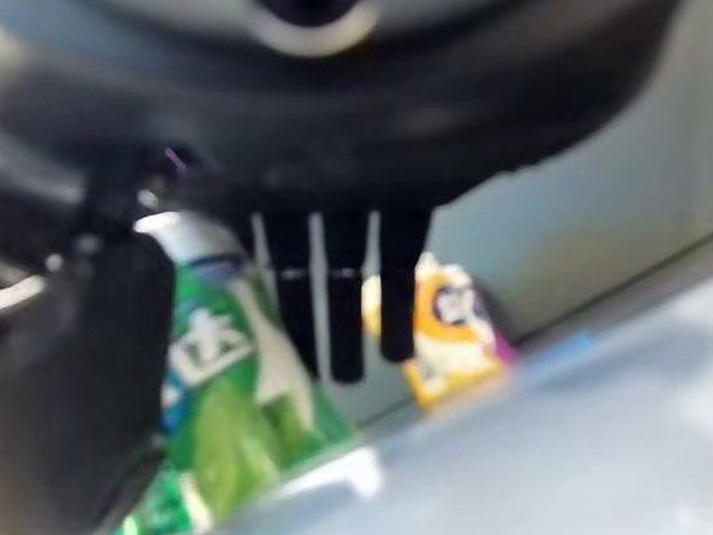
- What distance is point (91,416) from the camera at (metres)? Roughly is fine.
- About 0.05 m.
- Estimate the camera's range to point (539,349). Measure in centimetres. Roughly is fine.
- About 27 cm.
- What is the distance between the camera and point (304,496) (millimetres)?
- About 68 mm.
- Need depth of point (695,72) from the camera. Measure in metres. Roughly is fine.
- About 0.23 m.
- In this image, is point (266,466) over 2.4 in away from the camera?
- Yes.
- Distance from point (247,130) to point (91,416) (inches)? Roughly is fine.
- About 2 in.
